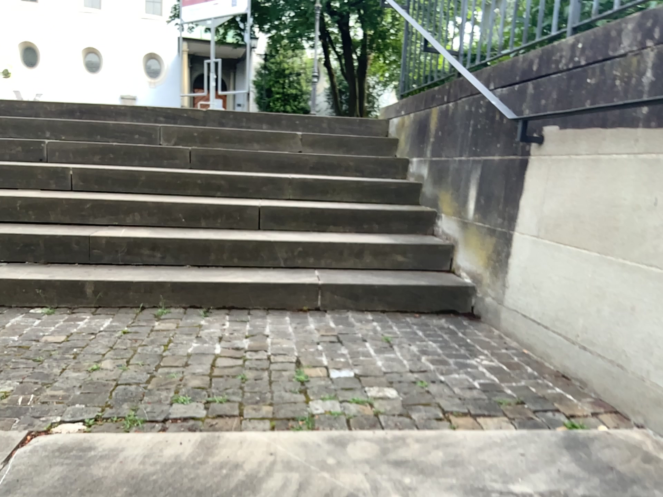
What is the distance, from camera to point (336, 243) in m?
2.96

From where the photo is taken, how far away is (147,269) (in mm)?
2611

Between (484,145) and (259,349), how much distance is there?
1500mm

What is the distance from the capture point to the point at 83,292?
248 cm

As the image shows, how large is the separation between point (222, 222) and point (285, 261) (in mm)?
483

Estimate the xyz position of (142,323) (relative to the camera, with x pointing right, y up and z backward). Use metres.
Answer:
(-0.78, -0.32, -2.36)

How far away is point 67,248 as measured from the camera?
276cm

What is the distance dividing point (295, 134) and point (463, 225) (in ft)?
6.23

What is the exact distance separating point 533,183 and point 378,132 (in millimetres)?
2402

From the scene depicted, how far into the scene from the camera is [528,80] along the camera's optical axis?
2383 millimetres

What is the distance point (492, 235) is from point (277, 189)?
1479mm

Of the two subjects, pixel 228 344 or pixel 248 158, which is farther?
pixel 248 158

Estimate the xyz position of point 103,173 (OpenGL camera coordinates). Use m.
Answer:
(-1.40, 0.48, -3.52)

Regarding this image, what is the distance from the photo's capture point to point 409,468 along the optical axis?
1313 millimetres

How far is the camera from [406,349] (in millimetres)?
2211

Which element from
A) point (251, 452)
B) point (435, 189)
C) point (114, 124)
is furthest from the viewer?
point (114, 124)

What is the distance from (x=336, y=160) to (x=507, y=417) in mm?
2661

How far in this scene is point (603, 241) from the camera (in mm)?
1785

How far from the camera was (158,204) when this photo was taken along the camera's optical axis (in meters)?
3.19

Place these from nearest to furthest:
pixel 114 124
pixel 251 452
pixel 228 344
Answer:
pixel 251 452 → pixel 228 344 → pixel 114 124

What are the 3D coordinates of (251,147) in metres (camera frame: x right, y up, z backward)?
(-0.55, 0.75, -4.11)

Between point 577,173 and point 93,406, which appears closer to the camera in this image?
point 93,406
